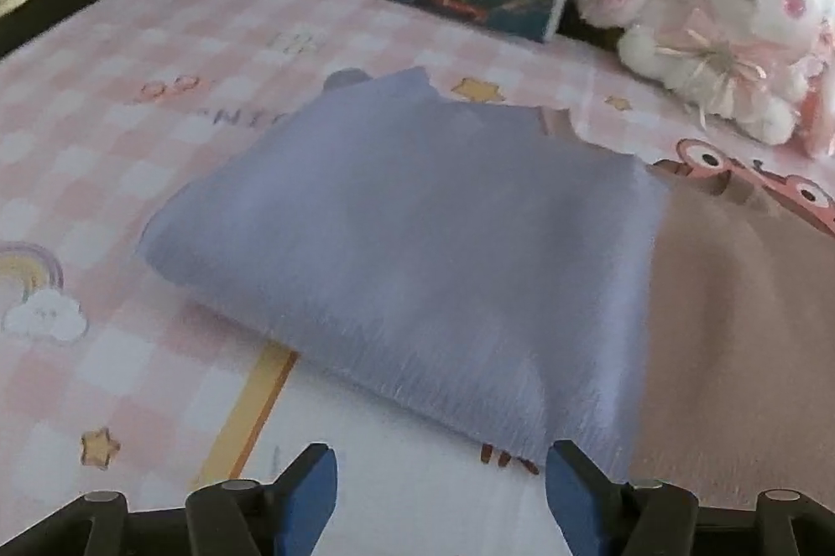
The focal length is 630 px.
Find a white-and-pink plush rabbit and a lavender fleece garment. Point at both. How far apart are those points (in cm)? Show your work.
White-and-pink plush rabbit: at (732, 16), depth: about 39.4 cm
Lavender fleece garment: at (451, 258), depth: about 24.6 cm
Offset across the image: about 28.8 cm
Depth offset = 39.4 - 24.6 = 14.8 cm
Straight-line distance = sqrt(offset across the image^2 + depth offset^2) = sqrt(28.8^2 + 14.8^2) = 32.4 cm
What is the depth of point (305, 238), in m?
0.236
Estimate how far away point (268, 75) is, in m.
0.381
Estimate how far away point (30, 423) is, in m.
0.197
